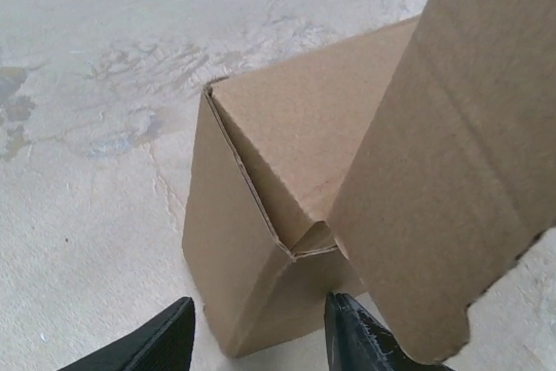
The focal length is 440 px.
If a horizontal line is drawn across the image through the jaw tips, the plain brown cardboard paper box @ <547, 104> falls above it.
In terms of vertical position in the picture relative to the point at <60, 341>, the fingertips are further up.
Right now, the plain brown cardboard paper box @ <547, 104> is 109 mm from the gripper tips.
